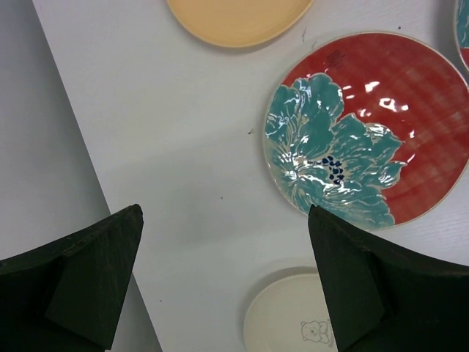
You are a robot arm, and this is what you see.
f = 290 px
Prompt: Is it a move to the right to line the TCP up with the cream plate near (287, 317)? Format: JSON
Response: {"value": true}

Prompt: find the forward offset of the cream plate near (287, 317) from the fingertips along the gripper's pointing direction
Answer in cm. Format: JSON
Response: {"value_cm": 2.6}

